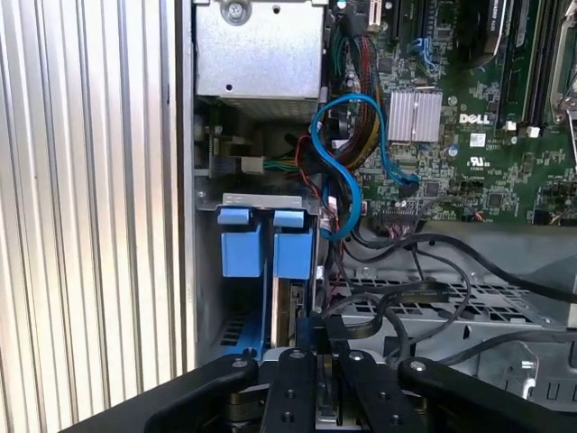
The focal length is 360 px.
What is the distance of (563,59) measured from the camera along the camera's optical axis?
296mm

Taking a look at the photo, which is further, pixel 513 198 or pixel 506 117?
pixel 513 198

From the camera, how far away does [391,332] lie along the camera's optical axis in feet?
0.876

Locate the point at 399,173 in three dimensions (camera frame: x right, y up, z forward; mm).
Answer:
(99, 42, 320)

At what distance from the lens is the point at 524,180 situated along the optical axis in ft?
1.044

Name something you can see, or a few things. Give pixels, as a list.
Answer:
- blue cable (356,203)
- black wires (397,299)

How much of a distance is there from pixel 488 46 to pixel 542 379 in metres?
0.245

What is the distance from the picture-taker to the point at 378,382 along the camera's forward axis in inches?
3.80

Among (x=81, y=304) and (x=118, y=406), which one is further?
(x=81, y=304)

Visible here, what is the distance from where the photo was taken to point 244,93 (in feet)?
0.586

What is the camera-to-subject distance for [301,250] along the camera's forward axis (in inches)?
7.87

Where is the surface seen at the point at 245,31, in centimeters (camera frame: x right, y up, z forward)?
(-2.1, 9.3, 17.3)

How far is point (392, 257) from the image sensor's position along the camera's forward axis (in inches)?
13.72

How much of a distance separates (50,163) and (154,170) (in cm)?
10.7

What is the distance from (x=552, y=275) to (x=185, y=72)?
0.296 m

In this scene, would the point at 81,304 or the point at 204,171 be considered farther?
the point at 81,304

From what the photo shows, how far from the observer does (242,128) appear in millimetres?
243
